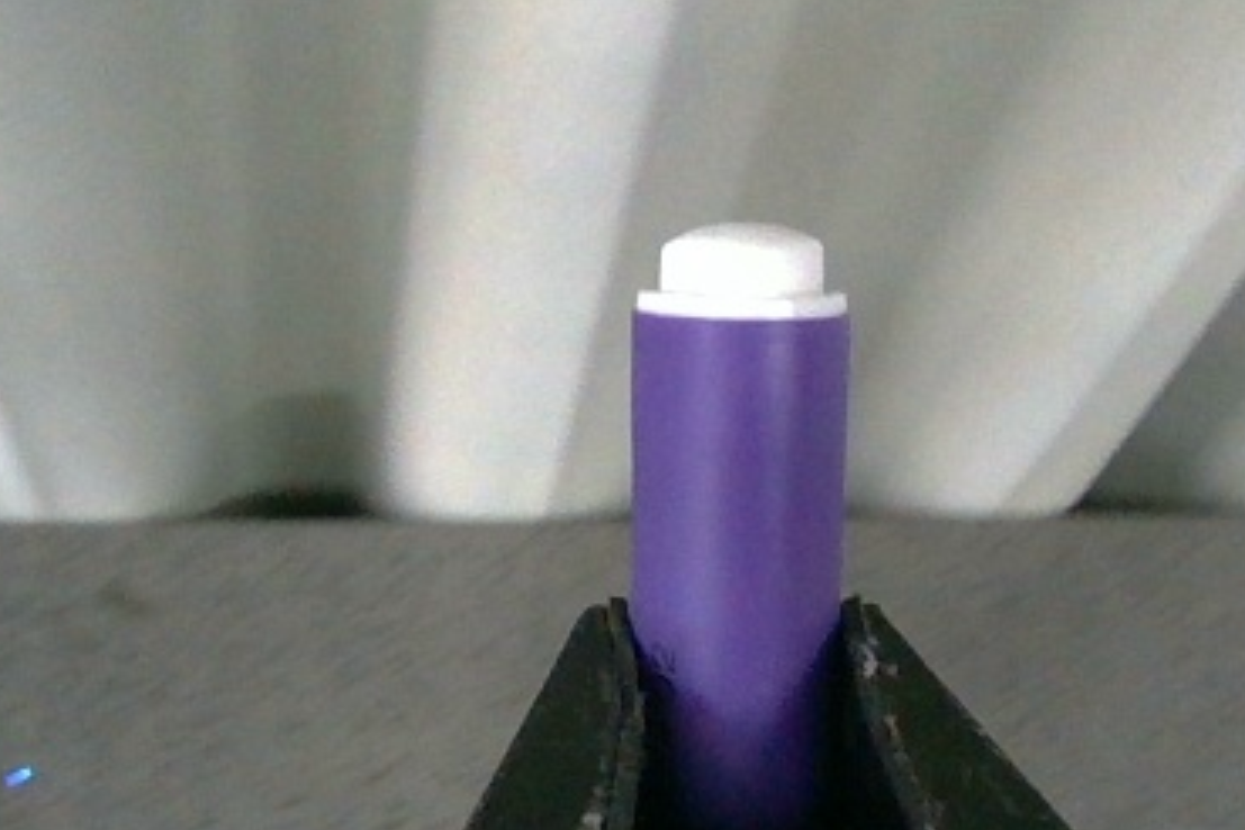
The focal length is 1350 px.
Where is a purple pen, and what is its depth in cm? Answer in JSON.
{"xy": [743, 342], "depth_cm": 8.7}
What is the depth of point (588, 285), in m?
0.33
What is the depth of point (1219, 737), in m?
0.40
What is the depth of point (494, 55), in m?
0.28
